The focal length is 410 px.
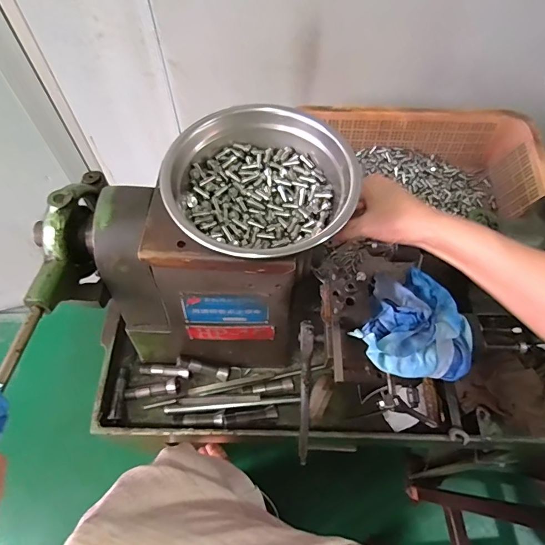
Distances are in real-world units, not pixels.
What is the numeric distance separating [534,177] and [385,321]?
17.34 inches

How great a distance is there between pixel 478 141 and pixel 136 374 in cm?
70.0

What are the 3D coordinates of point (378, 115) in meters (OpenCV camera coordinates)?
(0.182, -0.269, 0.705)

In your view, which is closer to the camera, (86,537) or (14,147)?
(86,537)

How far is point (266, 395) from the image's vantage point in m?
0.59

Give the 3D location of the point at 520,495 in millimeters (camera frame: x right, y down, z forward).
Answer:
(694, 624, 1150)

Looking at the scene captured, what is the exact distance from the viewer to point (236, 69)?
2.488ft

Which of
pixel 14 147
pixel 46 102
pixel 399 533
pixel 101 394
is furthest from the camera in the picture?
pixel 14 147

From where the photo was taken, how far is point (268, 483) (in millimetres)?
1089

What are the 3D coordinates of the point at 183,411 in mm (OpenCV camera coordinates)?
(-125, 197, 583)

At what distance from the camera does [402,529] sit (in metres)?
1.09

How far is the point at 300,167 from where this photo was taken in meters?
0.41

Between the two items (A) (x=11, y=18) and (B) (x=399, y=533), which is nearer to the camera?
(A) (x=11, y=18)

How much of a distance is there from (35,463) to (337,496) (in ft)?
2.92

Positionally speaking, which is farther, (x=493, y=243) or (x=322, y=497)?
(x=322, y=497)

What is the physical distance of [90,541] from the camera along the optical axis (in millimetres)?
328

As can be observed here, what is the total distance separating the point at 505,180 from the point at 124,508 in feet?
2.45

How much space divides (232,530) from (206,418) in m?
0.23

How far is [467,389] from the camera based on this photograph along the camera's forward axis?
568mm

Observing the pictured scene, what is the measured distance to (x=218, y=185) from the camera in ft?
1.32

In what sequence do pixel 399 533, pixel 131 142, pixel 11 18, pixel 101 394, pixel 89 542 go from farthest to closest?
pixel 399 533, pixel 131 142, pixel 11 18, pixel 101 394, pixel 89 542

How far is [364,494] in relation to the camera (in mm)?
1122

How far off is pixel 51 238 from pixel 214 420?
31.7cm
